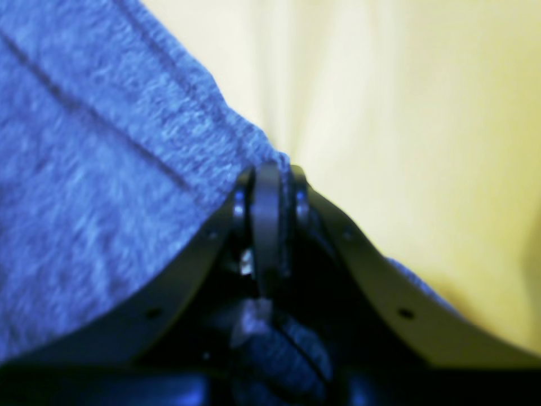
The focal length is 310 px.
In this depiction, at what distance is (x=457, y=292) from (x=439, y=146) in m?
0.059

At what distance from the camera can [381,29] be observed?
5.19 inches

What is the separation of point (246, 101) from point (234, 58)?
2.1 cm

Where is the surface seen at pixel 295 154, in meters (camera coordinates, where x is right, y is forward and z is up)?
(0.011, 0.131, 0.021)

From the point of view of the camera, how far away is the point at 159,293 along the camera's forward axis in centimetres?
6.7

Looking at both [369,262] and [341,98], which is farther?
[341,98]

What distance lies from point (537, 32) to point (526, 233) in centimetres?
9.0

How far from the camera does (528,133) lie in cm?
12.0

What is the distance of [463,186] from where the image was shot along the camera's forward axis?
0.120 metres

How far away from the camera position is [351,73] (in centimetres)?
13.1

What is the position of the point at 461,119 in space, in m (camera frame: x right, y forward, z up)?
(0.080, 0.123, 0.035)

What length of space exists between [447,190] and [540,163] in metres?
0.040

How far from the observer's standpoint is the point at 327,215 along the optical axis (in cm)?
9.4

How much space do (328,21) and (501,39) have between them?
76 mm

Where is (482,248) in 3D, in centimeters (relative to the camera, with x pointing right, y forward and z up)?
(8.4, 11.6, -1.8)

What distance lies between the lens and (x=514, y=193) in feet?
0.384

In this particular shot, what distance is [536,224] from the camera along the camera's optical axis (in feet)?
0.375

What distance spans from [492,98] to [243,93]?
0.348 ft

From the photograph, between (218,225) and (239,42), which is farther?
(239,42)

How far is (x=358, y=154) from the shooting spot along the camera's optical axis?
0.421 ft
